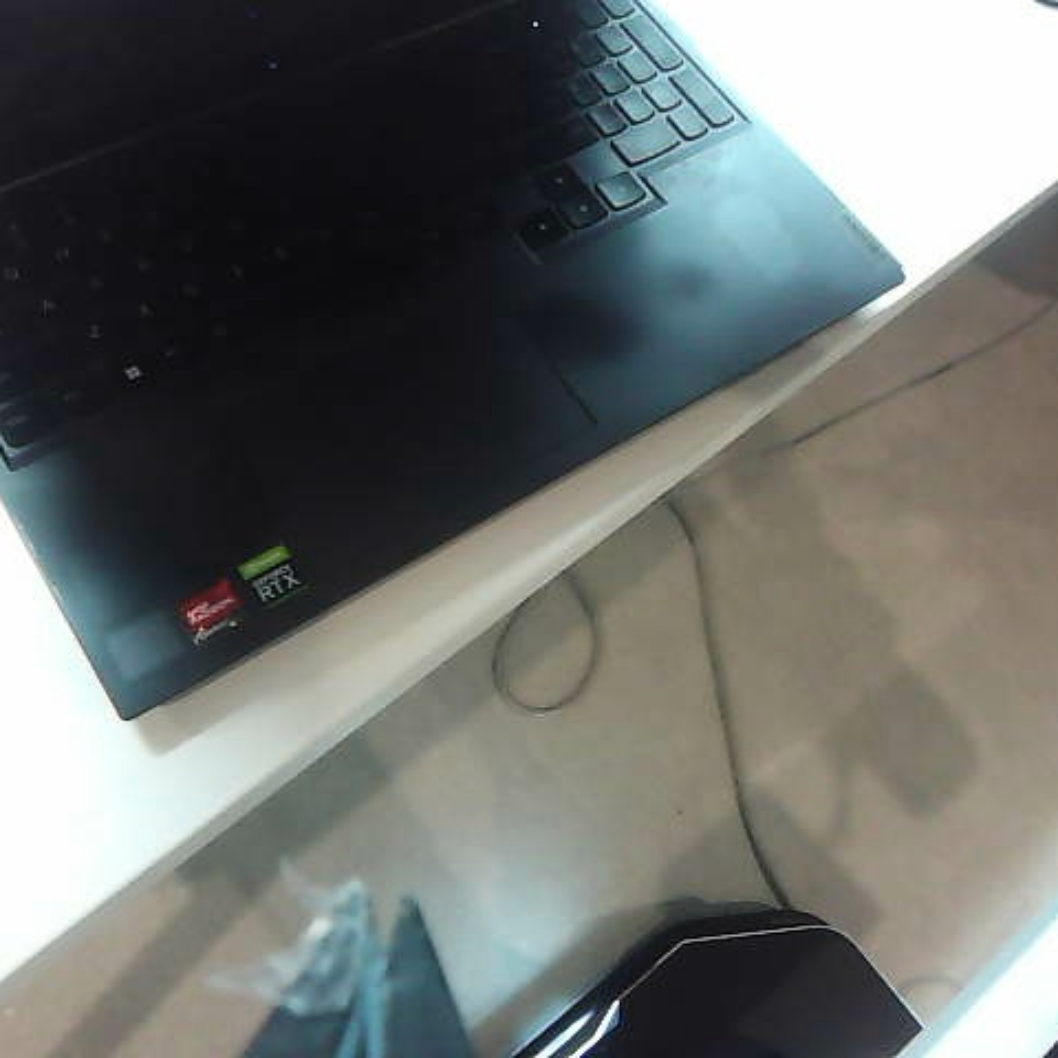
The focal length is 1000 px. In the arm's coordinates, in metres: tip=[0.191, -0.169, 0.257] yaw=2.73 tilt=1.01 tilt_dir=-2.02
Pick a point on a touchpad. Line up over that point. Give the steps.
Touchpad: pixel (391, 395)
Spot straight below the gripper: (391, 1031)
Gap right in the picture ≈ -0.013 m
Gap up in the picture ≈ 0.212 m
Picture right, in the arm's axes = (cos(yaw), sin(yaw)) = (cos(2.73), sin(2.73)) = (-0.916, 0.400)
Picture up, in the arm's axes = (-sin(yaw), cos(yaw)) = (-0.400, -0.916)
Move = gap right · picture right + gap up · picture up = -0.013 · (-0.916, 0.400) + 0.212 · (-0.400, -0.916) = (-0.073, -0.199) m
New position = tip + move = (0.191, -0.169) + (-0.073, -0.199) = (0.118, -0.368) m
Length of the move = √((-0.073)² + (-0.199)²) = 0.212 m
Already lined up (within 0.02 m)? 0.212 ≥ 0.02, so no
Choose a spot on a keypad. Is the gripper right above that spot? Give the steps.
Keypad: pixel (644, 89)
Spot straight below the gripper: (391, 1031)
Gap right in the picture ≈ 0.091 m
Gap up in the picture ≈ 0.382 m
Picture right, in the arm's axes = (cos(yaw), sin(yaw)) = (cos(2.73), sin(2.73)) = (-0.916, 0.400)
Picture up, in the arm's axes = (-sin(yaw), cos(yaw)) = (-0.400, -0.916)
Move = gap right · picture right + gap up · picture up = 0.091 · (-0.916, 0.400) + 0.382 · (-0.400, -0.916) = (-0.236, -0.314) m
New position = tip + move = (0.191, -0.169) + (-0.236, -0.314) = (-0.045, -0.483) m
Length of the move = √((-0.236)² + (-0.314)²) = 0.393 m
Lined up (within 0.02 m)? 0.393 ≥ 0.02, so no
